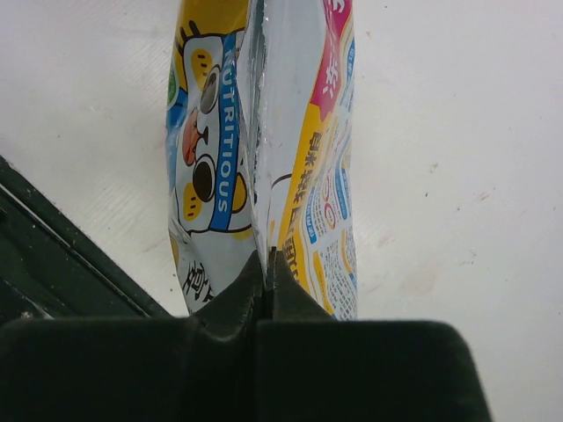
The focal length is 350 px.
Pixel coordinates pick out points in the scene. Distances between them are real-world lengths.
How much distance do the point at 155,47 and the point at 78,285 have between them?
27.0cm

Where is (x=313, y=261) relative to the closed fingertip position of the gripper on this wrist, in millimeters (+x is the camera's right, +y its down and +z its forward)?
(25, 11, 70)

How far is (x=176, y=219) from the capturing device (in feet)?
0.75

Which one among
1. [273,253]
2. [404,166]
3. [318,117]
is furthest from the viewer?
[404,166]

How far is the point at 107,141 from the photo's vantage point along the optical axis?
364mm

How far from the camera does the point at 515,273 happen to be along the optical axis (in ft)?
1.55

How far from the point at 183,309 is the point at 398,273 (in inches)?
10.53

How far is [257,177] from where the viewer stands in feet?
0.45

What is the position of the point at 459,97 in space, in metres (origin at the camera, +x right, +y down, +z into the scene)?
(0.222, -0.146, 0.432)

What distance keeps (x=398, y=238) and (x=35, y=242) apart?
0.41 meters

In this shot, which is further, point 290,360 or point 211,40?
point 211,40

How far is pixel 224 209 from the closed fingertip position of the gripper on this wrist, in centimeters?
4.9

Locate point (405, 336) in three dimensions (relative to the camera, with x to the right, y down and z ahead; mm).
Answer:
(12, 12, 33)

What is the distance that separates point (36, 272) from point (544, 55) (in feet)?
2.20

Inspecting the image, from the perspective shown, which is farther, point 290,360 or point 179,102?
point 179,102

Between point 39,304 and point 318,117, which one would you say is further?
point 39,304

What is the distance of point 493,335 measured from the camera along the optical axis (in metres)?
0.48

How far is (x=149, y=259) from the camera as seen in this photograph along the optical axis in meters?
0.38

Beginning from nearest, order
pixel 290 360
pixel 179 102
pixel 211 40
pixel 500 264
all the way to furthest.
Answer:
pixel 290 360 → pixel 211 40 → pixel 179 102 → pixel 500 264

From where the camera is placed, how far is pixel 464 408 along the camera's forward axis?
29 mm

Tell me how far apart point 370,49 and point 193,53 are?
0.28 m

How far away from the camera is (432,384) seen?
3.0 cm

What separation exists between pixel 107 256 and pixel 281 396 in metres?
0.40

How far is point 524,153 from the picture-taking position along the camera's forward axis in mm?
458

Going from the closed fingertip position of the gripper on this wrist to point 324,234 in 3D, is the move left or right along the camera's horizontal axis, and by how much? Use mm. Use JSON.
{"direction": "right", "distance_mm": 33}

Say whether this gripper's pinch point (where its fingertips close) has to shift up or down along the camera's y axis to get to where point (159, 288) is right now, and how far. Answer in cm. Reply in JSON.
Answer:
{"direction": "down", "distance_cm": 6.6}

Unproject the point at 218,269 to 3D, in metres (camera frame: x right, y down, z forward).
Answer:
(-0.037, 0.032, 0.195)
